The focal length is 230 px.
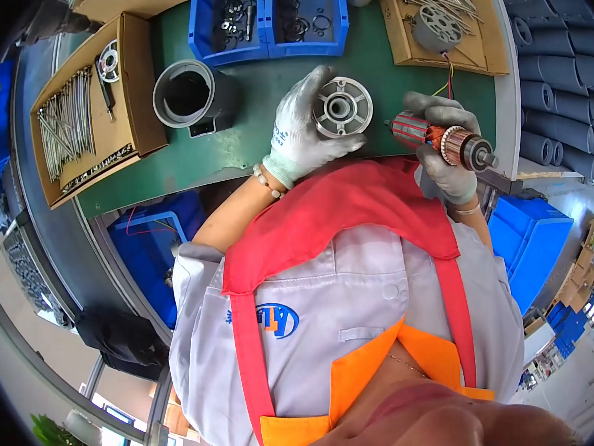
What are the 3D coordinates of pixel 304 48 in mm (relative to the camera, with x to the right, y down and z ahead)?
(6, -246, 254)

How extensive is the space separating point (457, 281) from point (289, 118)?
0.247 metres

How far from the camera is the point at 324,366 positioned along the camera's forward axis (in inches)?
5.66

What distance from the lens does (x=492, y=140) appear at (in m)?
0.335

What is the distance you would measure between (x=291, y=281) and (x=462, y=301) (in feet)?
0.520

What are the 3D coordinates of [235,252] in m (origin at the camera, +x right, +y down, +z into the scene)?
(-0.066, 0.031, 0.237)

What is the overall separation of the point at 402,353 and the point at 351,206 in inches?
5.92

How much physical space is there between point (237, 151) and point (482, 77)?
20.16 inches

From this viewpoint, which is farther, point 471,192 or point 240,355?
point 471,192

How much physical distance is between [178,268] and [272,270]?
0.184 meters

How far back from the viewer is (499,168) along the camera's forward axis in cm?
33.6

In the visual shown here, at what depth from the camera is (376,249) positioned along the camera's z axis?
7.77 inches

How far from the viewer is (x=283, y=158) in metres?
0.277

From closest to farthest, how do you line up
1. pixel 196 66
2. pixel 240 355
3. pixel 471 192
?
pixel 240 355
pixel 196 66
pixel 471 192

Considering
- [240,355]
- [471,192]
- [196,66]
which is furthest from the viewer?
[471,192]

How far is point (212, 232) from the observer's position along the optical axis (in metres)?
0.310

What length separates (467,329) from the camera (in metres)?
0.143

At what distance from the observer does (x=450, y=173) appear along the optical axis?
0.189m

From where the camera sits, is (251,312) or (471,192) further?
(471,192)

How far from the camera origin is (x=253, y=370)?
0.149m

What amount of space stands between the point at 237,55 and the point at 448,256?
0.371 meters

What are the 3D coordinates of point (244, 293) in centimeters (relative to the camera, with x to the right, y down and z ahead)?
(-4.5, 6.0, 18.6)
